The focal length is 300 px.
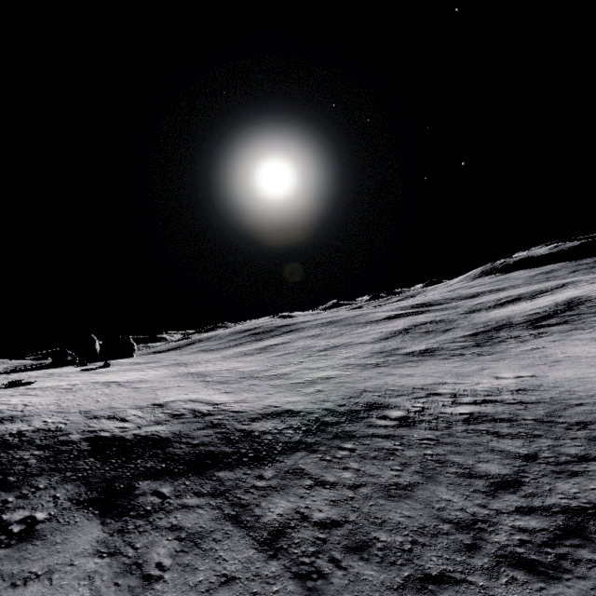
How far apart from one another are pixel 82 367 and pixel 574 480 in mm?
72703

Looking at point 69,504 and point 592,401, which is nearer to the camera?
point 69,504

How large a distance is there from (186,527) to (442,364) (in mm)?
22355

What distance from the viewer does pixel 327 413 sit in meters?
19.2

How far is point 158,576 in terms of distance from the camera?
894cm

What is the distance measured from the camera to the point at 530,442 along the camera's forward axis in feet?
40.7

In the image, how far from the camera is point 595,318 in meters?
29.8

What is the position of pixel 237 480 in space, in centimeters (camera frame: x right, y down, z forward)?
(-272, 810, 1327)

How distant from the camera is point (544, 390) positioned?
1680 centimetres

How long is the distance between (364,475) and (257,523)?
4.58m

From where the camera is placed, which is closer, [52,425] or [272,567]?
[272,567]

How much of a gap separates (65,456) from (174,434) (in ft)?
17.8

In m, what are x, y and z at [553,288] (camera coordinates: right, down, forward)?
(46.16, -1.77, 53.81)

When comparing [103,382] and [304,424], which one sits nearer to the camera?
[304,424]

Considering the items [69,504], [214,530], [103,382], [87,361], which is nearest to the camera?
[214,530]

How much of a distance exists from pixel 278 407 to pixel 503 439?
13401 mm

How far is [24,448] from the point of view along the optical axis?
16.8 meters

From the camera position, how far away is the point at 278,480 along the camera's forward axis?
12.8 m

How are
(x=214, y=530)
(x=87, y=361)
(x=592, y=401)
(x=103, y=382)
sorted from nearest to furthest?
(x=214, y=530)
(x=592, y=401)
(x=103, y=382)
(x=87, y=361)

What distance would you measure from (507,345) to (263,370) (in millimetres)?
25464

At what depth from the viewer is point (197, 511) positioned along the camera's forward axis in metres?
11.5

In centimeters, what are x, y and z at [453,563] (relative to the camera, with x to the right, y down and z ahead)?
(419, 714, 801)

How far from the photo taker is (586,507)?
8.89 metres
